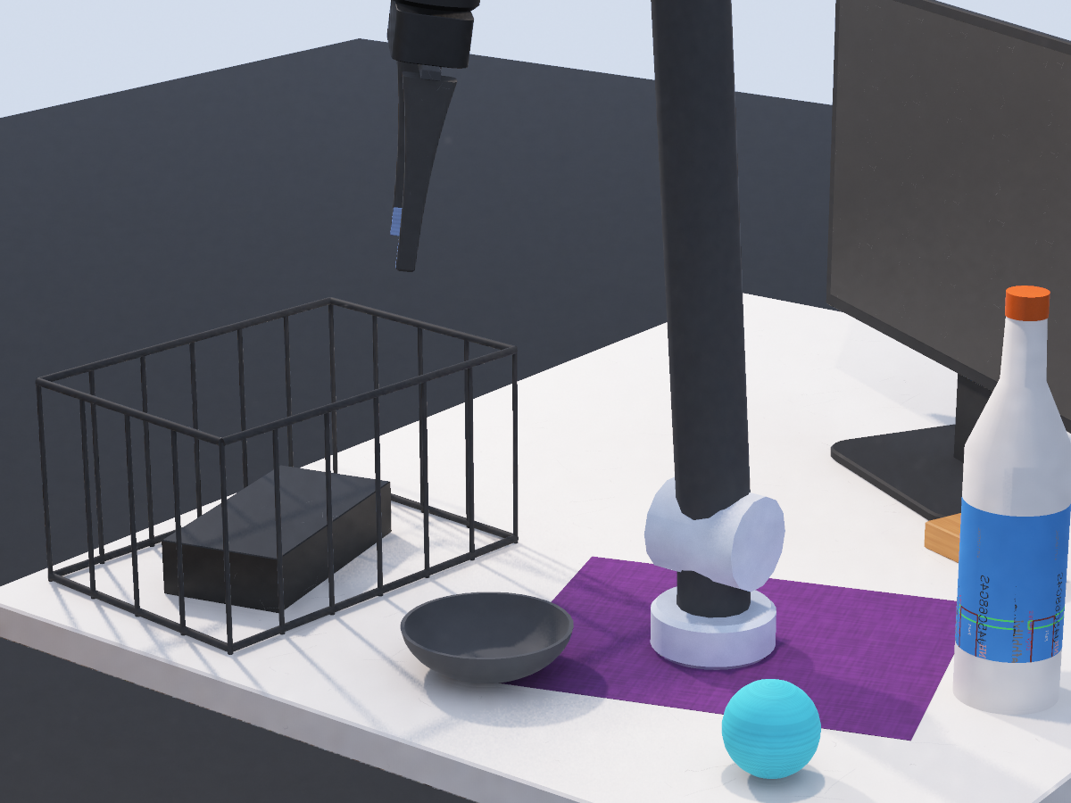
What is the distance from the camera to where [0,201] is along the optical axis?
6234mm

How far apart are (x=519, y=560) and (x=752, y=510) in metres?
0.30

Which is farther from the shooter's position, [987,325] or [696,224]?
[987,325]

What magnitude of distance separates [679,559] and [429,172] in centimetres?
50.4

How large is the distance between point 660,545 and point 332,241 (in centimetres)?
395.9

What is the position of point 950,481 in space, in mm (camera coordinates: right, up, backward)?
(362, -70, -2334)

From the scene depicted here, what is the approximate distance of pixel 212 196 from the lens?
6.27 m

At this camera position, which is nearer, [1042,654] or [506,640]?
[1042,654]

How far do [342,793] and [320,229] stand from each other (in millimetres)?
2814

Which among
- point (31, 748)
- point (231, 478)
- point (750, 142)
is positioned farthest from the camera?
point (750, 142)

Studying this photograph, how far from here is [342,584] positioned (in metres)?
2.14

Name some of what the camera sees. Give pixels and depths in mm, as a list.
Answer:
- ball (771,728): 1765 mm
- bowl (486,635): 2016 mm

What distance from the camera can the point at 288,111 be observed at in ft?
23.56

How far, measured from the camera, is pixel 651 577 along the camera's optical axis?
214.7 centimetres

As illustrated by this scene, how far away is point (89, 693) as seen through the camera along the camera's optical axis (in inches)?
141.30

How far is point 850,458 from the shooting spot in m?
2.39

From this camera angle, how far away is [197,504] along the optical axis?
2.25 meters

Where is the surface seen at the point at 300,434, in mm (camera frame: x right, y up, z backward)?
(-406, -56, -4619)
